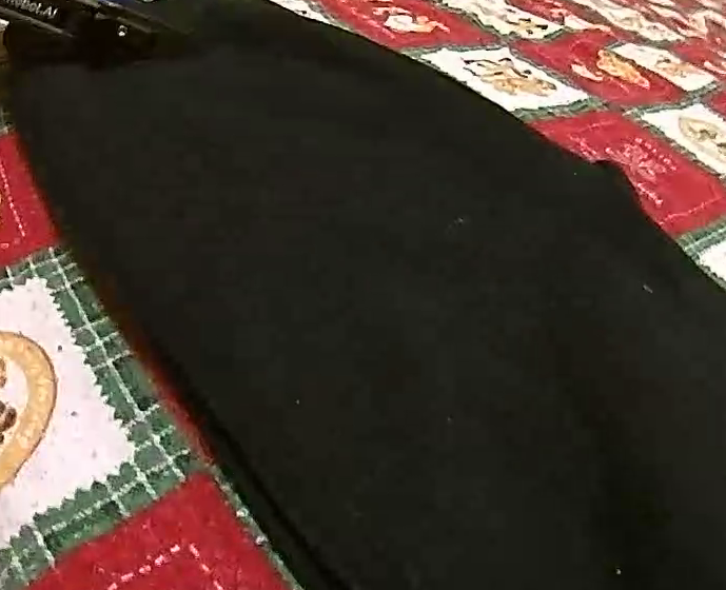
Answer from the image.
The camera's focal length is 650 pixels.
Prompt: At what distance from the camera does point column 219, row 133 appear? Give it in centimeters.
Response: about 22.1 centimeters

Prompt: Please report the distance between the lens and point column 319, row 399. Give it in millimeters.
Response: about 140 millimeters

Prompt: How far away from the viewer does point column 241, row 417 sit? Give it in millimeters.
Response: about 137 millimeters

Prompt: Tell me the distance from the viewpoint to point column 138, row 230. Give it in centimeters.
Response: about 18.1 centimeters

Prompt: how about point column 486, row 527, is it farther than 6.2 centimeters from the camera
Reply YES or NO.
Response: YES

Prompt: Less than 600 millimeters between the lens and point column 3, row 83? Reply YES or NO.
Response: YES

